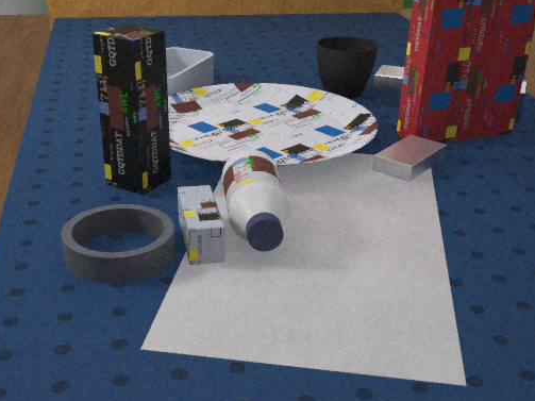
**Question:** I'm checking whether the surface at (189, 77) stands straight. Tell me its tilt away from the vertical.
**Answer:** 0°

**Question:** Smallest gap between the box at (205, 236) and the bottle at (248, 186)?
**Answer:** 0.9 centimetres

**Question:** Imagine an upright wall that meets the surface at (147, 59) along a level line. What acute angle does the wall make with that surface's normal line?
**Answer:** 90°

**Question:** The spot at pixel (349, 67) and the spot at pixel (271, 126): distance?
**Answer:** 15.8 centimetres

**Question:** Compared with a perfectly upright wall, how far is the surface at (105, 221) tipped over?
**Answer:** 0°

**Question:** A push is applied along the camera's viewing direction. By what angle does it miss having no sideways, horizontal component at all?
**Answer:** 64°

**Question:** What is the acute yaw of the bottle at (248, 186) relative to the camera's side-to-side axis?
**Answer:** 83°

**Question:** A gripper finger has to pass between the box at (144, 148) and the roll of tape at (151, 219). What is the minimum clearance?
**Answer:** 6.6 centimetres

